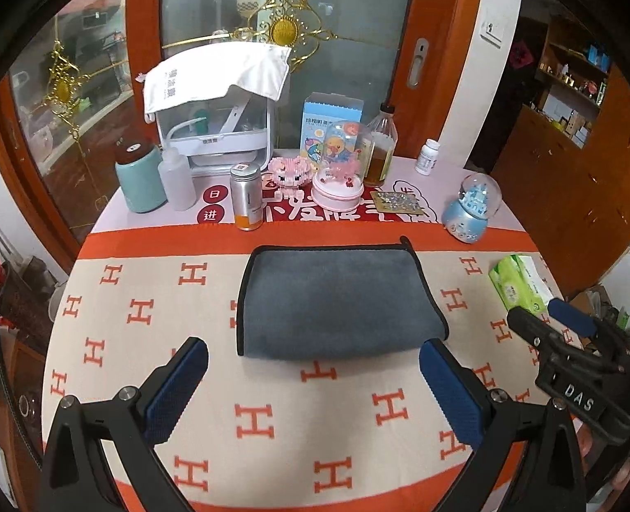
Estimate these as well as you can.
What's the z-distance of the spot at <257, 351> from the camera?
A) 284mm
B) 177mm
A) 284mm
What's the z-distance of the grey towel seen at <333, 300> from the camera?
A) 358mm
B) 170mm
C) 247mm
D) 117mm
A) 358mm
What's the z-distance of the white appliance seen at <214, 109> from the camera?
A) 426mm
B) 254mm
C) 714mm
A) 426mm
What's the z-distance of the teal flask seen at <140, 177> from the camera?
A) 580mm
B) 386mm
B) 386mm
